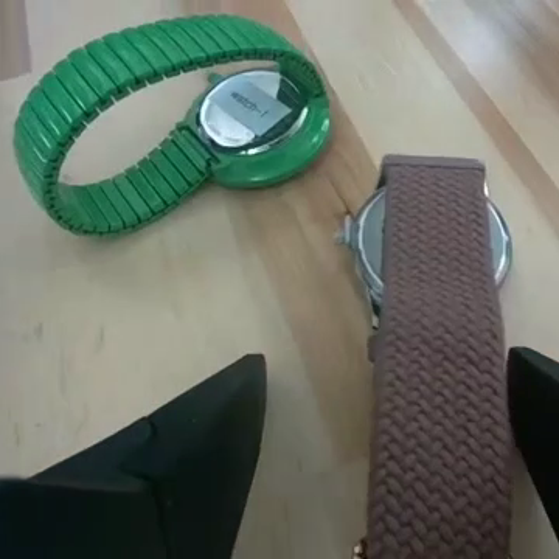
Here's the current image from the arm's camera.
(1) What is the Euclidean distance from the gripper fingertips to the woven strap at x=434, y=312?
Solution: My estimate: 2 cm.
